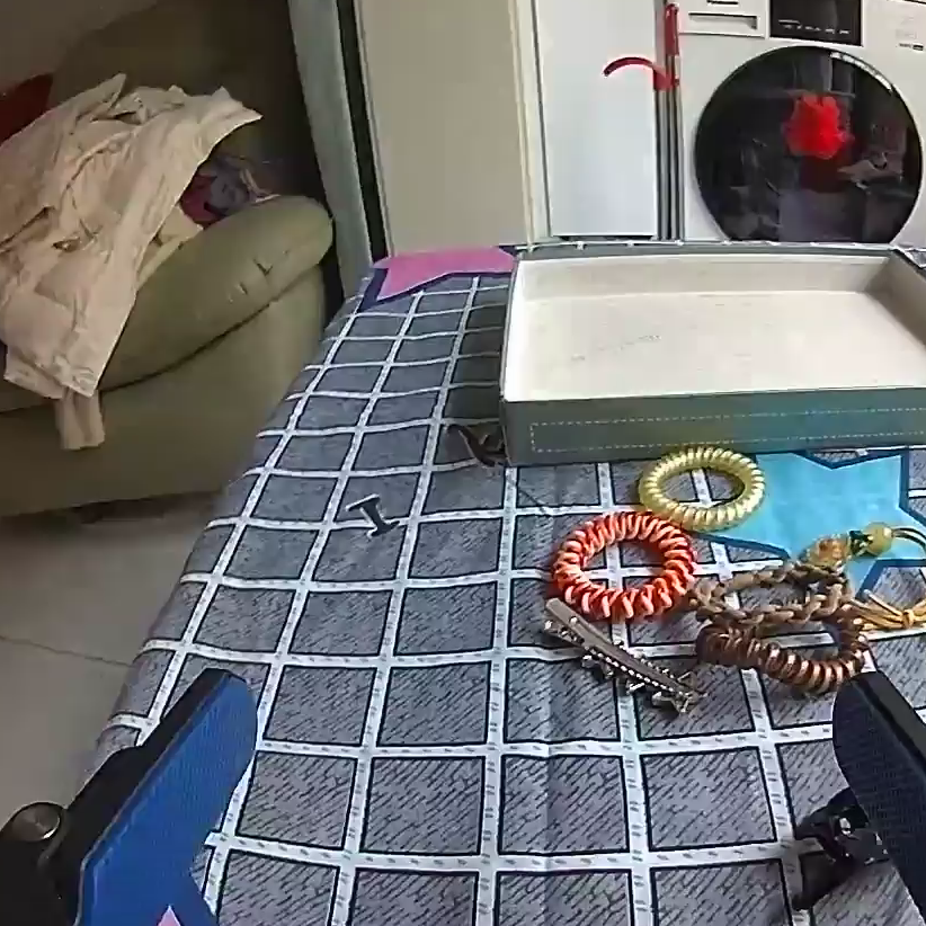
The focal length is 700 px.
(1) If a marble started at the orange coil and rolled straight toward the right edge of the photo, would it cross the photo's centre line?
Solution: No.
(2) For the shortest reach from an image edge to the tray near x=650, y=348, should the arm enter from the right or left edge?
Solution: Right.
